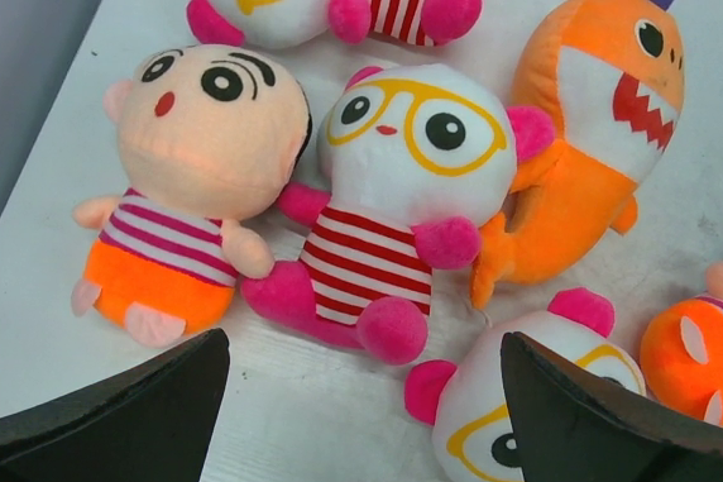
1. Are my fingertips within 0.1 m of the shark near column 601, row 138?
No.
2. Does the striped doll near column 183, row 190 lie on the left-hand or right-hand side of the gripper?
left
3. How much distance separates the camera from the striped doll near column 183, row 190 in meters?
0.259
